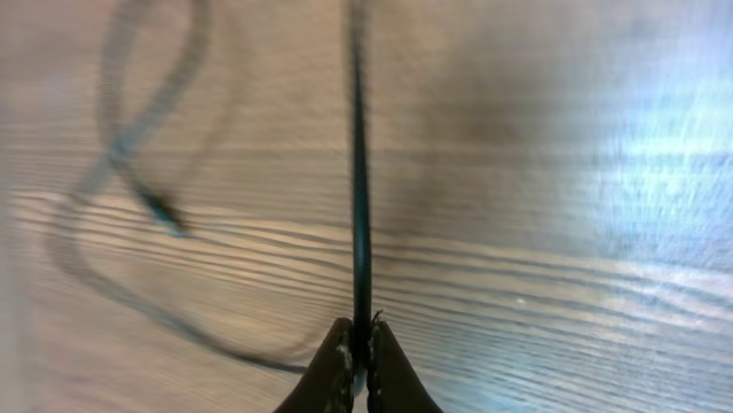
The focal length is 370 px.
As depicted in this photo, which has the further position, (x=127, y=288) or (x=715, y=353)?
(x=127, y=288)

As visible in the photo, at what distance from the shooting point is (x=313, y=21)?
18.9 centimetres

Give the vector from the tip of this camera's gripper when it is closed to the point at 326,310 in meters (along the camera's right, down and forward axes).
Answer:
(-0.022, 0.023, 0.111)

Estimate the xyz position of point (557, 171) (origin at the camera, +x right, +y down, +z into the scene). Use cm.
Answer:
(7.6, -1.4, 14.9)

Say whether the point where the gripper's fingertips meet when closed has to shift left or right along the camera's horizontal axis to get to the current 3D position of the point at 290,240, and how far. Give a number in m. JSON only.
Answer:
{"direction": "left", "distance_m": 0.043}

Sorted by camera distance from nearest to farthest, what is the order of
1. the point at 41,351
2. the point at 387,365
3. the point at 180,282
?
the point at 387,365, the point at 180,282, the point at 41,351

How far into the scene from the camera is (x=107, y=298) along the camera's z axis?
301 millimetres

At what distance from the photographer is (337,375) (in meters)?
0.065

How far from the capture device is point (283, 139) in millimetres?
205

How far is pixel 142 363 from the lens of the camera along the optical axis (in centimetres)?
29.0

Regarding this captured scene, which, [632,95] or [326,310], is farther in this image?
[326,310]

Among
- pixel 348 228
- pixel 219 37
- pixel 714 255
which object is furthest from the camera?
pixel 219 37

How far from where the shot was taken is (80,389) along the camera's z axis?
13.27 inches

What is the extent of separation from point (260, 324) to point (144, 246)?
11.4 centimetres

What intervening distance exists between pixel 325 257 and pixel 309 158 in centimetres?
5.4

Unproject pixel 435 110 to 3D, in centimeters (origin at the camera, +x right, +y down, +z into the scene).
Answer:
(3.0, -4.3, 16.7)

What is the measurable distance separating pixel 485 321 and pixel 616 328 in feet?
0.167

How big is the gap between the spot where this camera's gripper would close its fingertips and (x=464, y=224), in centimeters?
8.9

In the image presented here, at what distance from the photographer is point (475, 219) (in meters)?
0.165

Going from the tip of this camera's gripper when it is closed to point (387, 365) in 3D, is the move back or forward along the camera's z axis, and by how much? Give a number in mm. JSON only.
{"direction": "back", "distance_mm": 27}

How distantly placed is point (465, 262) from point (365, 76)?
3.92 inches

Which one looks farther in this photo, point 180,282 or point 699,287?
point 180,282

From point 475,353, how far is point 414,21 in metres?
0.155

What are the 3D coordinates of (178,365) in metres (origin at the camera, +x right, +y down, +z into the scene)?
(-0.139, 0.115, 0.270)

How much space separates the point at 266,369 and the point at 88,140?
223mm

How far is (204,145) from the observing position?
232 millimetres

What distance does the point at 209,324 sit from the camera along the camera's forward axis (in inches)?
9.84
